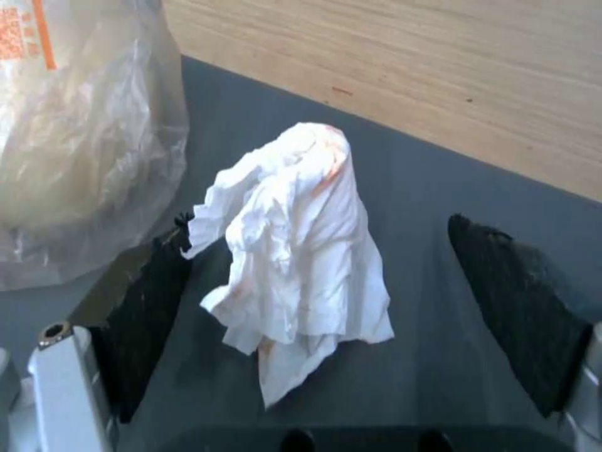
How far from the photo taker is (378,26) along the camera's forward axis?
0.677 feet

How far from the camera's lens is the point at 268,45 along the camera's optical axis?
0.589ft

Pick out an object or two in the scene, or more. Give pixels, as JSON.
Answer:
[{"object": "crumpled tissue", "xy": [298, 252]}]

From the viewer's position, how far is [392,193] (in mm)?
131

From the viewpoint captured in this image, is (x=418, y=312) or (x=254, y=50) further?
(x=254, y=50)

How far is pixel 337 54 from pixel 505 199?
0.353 ft

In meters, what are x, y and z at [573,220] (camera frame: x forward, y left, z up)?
(0.130, -0.116, 0.001)

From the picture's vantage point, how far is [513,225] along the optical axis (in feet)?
0.41

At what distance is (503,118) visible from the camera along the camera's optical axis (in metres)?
0.17

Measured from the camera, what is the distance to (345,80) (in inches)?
6.65

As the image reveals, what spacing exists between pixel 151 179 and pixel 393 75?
13.5 centimetres

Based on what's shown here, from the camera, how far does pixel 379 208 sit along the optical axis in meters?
0.13

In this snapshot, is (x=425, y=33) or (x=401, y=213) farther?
(x=425, y=33)

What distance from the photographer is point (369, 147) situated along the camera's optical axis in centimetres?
14.3

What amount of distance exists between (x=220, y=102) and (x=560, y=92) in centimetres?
19.9

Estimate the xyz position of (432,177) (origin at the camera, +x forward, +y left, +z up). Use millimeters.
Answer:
(137, -58, 16)

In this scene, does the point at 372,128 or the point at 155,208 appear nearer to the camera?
the point at 155,208
